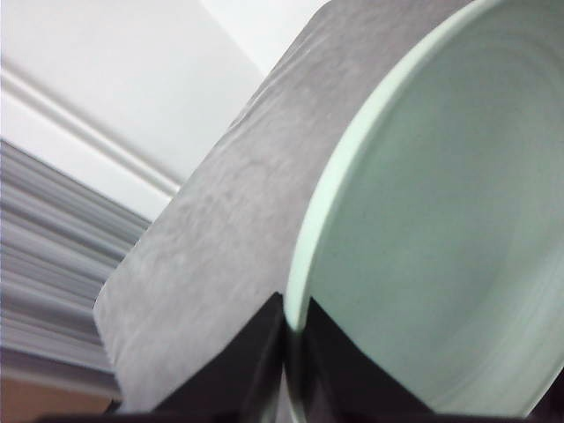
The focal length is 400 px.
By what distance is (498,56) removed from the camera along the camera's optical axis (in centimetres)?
12.5

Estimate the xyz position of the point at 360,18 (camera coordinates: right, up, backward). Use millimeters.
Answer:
(127, 341, -707)

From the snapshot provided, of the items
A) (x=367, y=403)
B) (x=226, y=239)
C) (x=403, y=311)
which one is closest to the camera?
(x=367, y=403)

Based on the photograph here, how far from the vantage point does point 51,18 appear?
3.635 ft

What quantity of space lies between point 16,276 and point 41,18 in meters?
0.808

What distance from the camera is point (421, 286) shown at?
0.497 feet

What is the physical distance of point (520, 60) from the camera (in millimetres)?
133

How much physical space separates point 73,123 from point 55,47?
22.2 centimetres

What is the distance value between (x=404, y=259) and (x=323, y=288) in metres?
0.040

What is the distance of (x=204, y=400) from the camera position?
70 millimetres

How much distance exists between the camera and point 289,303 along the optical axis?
0.319ft

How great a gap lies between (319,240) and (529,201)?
125mm

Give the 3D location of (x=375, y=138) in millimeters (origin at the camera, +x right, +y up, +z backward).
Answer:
(22, 18, -101)

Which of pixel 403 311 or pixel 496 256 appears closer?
pixel 403 311

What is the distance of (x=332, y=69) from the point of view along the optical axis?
682 millimetres

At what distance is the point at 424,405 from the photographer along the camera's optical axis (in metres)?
0.069

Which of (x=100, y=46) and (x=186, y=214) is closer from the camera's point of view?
(x=186, y=214)
